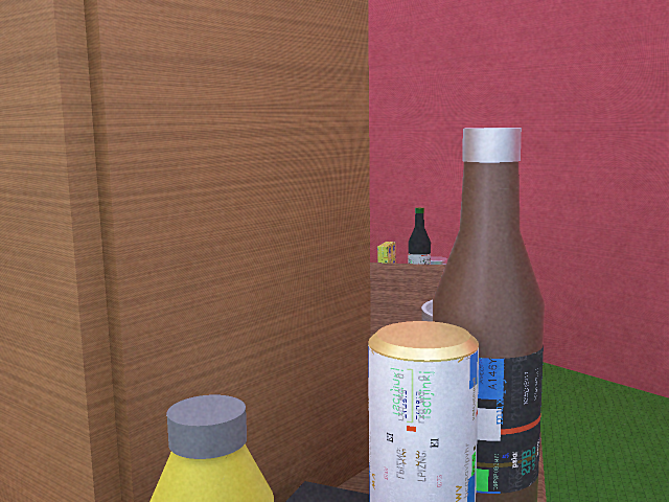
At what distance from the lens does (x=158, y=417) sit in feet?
1.134

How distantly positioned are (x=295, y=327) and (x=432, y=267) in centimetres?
75.8

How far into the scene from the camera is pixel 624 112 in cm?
270.3

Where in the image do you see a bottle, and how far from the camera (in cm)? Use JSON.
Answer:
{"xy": [498, 315], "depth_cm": 36.1}

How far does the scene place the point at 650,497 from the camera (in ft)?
6.594

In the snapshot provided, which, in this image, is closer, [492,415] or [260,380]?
[492,415]

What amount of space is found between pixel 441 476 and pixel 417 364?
0.056 m

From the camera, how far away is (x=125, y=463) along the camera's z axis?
1.110ft

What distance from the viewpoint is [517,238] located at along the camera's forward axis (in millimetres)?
373

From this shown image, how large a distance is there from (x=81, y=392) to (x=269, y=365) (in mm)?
111

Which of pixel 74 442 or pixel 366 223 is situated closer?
pixel 74 442

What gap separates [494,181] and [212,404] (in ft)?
0.597

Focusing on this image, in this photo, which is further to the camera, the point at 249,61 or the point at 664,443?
the point at 664,443

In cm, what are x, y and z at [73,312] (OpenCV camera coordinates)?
(-11.7, 2.7, 32.0)

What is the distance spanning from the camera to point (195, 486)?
0.263 metres

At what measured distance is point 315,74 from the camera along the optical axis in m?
0.410

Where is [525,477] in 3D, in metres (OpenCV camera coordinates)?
(0.102, 0.121, 0.383)

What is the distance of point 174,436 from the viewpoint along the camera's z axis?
0.873 feet
